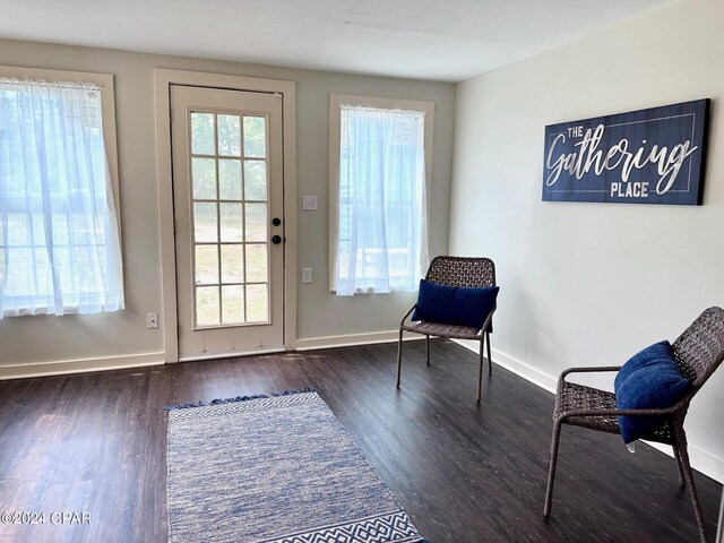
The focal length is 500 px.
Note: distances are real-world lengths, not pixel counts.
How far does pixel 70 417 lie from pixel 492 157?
3.38 metres

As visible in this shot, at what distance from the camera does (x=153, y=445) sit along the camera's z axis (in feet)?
8.46

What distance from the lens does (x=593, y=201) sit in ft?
9.82

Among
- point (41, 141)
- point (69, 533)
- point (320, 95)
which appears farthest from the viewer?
point (320, 95)

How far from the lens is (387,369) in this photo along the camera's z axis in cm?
378

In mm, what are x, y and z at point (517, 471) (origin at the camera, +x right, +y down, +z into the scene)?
(737, 946, 2385)

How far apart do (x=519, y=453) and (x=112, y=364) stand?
2.89 meters

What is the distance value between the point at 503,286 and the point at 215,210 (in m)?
2.28

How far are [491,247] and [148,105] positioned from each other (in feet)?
9.11

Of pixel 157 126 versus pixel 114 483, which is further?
pixel 157 126

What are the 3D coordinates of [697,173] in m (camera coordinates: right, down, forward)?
(1.59, -0.46, 2.38)

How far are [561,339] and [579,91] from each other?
1.58 metres

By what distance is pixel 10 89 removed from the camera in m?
3.23

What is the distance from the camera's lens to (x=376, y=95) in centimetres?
416

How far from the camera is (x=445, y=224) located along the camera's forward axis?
4578mm

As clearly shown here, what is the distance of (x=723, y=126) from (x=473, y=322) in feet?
5.80

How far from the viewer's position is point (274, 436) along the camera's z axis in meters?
2.66

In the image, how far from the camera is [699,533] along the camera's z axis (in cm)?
189

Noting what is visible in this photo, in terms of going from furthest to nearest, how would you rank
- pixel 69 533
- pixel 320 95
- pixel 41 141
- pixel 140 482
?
pixel 320 95, pixel 41 141, pixel 140 482, pixel 69 533

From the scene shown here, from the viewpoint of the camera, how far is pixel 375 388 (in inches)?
133

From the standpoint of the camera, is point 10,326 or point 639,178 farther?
point 10,326

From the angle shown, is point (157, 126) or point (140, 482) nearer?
point (140, 482)

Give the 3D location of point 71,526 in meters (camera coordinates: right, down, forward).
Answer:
(-1.12, 0.98, 1.94)
